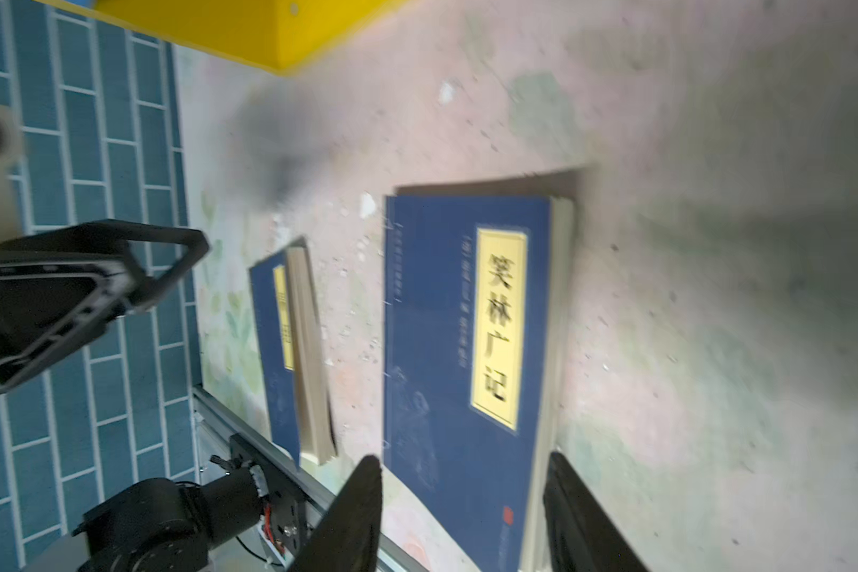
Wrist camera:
(1) Estimate the distance between the camera and the yellow title label at (499, 303).
Solution: 181 mm
(2) how long is the thing, the yellow title label at (499, 303)
Solution: 91 mm
(3) What's the depth of the blue cover at (279, 379) in this frame?
Solution: 368 mm
(4) Find the depth of the book at (279, 277).
Solution: 345 mm
